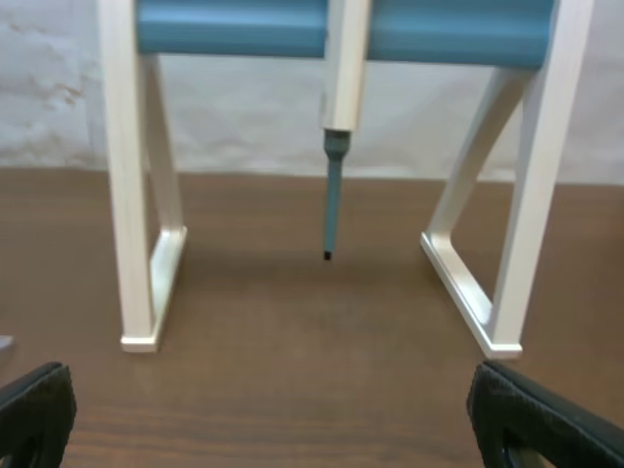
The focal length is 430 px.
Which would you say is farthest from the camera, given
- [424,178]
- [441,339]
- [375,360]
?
[424,178]

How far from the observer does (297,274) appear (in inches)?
16.52

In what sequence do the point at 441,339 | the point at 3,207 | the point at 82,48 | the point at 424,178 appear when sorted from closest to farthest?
the point at 441,339 → the point at 3,207 → the point at 82,48 → the point at 424,178

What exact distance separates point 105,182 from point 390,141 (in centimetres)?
39.9

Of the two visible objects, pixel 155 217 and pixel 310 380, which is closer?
pixel 310 380

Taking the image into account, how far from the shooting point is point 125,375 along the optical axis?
29.7 centimetres

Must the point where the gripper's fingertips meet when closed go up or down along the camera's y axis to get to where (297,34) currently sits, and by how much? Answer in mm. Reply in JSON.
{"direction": "up", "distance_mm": 156}

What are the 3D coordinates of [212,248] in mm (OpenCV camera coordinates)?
(-106, 16, 444)

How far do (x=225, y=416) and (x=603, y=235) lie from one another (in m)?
0.493

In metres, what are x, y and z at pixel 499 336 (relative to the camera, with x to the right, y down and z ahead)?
(0.143, 0.079, 0.341)

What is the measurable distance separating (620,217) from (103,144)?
692 mm

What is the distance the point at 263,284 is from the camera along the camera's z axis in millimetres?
403

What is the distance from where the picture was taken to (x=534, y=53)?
284mm

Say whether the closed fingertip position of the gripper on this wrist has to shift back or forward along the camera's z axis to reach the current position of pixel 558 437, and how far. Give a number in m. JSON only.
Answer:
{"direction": "back", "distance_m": 0.026}

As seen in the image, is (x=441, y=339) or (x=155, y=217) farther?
(x=155, y=217)

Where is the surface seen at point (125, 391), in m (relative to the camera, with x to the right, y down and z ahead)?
(-0.130, 0.110, 0.284)

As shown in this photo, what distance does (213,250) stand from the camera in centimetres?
44.2

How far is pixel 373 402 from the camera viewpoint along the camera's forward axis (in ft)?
0.989

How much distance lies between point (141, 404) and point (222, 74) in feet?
1.377

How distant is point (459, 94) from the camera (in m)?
0.596

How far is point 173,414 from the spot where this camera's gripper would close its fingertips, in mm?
215

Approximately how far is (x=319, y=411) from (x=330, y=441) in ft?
0.075

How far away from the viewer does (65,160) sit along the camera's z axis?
0.574m

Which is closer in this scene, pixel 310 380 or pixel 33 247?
pixel 310 380

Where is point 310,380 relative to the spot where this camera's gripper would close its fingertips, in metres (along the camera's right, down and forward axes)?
(0.007, 0.076, 0.213)

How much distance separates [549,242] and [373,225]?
198mm

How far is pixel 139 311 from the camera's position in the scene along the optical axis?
0.308 meters
